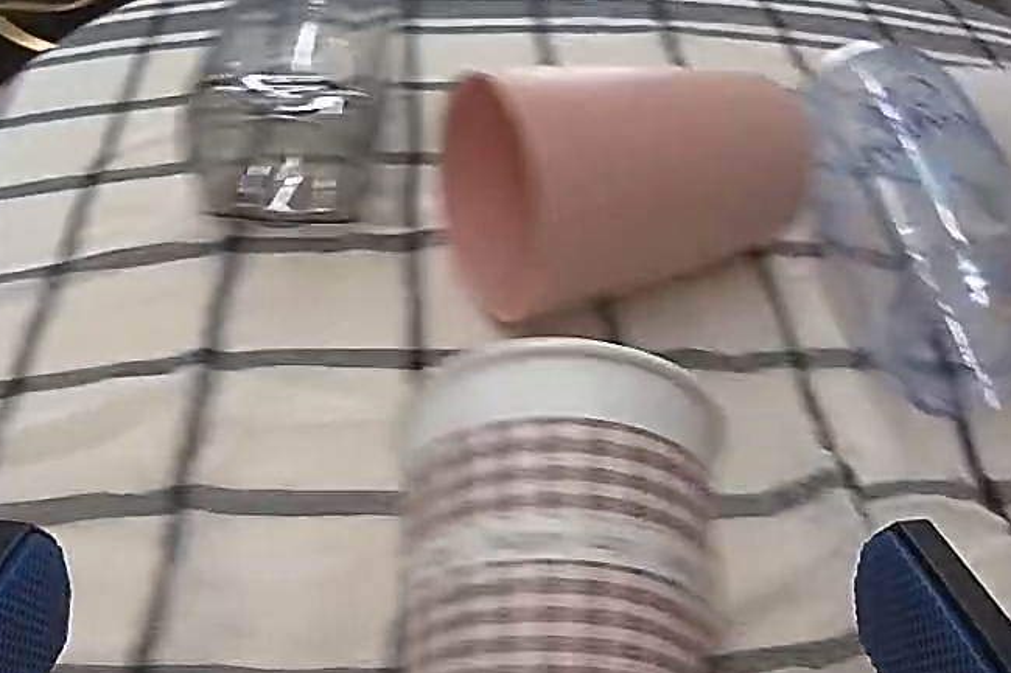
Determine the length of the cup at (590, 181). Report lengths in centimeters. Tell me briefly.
close to 11.9 centimetres
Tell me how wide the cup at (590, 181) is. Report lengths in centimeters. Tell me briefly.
Roughly 6.4 centimetres.
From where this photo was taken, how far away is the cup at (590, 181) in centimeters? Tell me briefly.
25.3 centimetres or so.
